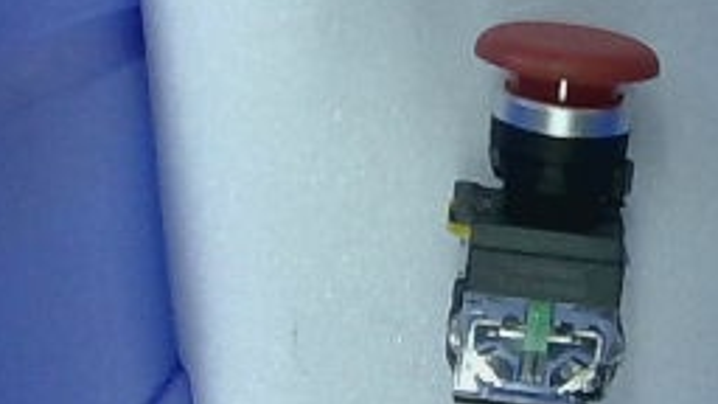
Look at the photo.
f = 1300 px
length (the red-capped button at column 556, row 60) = 3.7 centimeters
